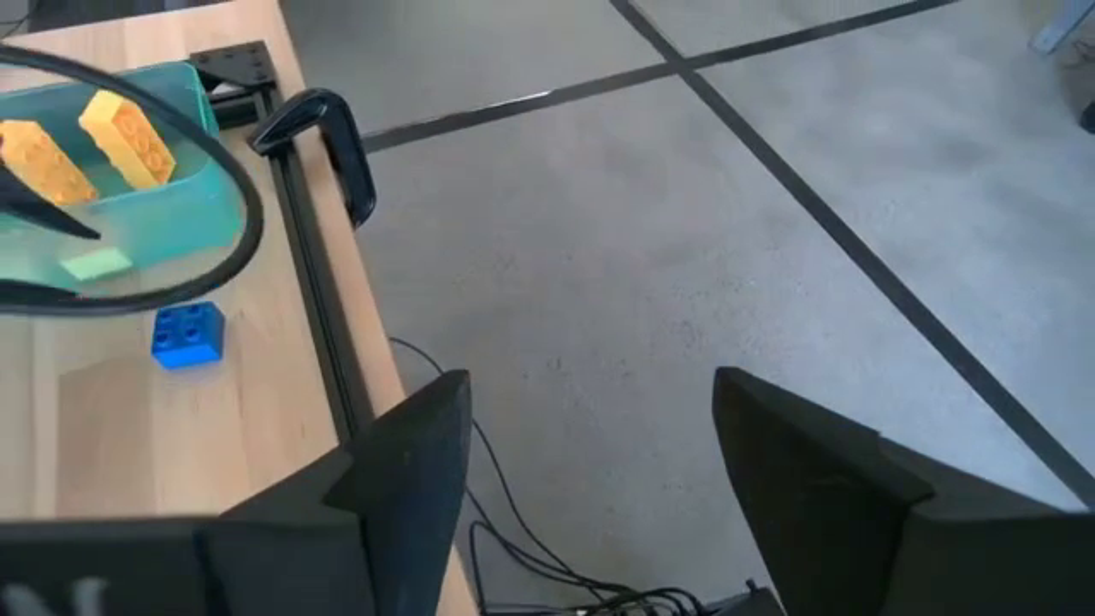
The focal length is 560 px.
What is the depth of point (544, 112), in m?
1.653
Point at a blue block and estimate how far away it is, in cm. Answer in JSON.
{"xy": [189, 332], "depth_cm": 32.7}
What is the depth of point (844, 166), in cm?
156.6
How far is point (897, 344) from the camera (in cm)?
125.4
